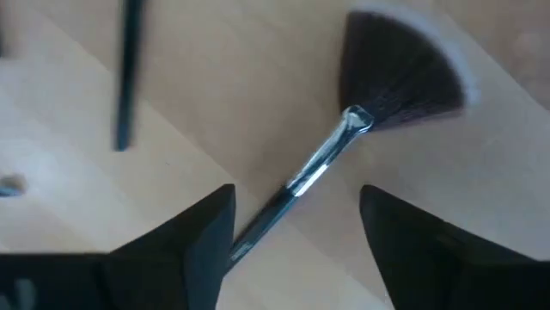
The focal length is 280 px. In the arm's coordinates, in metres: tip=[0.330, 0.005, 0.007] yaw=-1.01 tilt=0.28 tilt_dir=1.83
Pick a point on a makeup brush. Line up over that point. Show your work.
Makeup brush: pixel (404, 86)
Spot straight below the gripper: (306, 191)
Offset right in the image ~ 0.033 m
Offset up in the image ~ 0.044 m
Image right, in the arm's axes = (cos(yaw), sin(yaw)) = (cos(-1.01), sin(-1.01)) = (0.532, -0.847)
Image up, in the arm's axes = (-sin(yaw), cos(yaw)) = (0.847, 0.532)
Move = offset right * image right + offset up * image up = 0.033 * (0.532, -0.847) + 0.044 * (0.847, 0.532) = (0.055, -0.005) m
Goal = tip + move = (0.330, 0.005) + (0.055, -0.005) = (0.385, 0.000) m
Distance to move = sqrt(0.055**2 + (-0.005)**2) = 0.055 m
Lined up already (within 0.02 m)? 0.055 >= 0.02, so no
